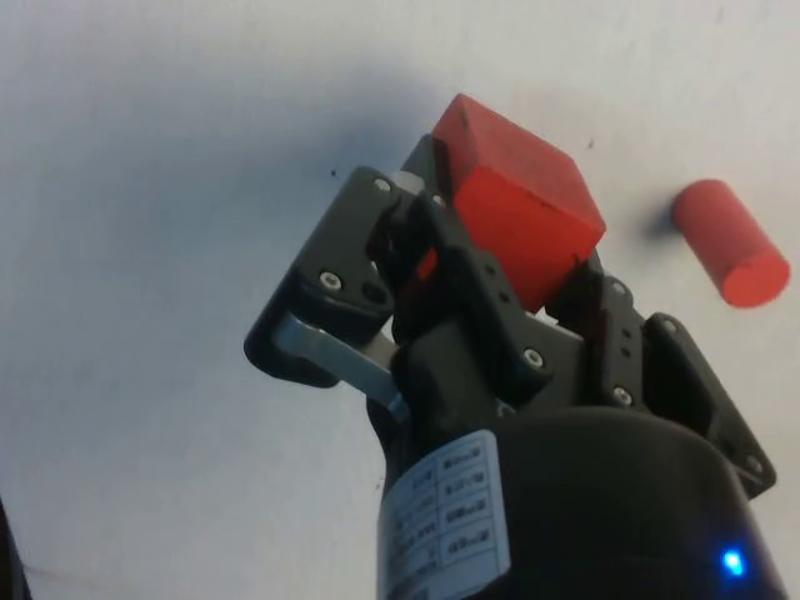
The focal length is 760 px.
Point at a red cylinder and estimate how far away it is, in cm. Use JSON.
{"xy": [748, 269], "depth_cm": 31.4}
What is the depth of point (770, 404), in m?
0.464
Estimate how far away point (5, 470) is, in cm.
43.4
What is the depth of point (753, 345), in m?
0.430
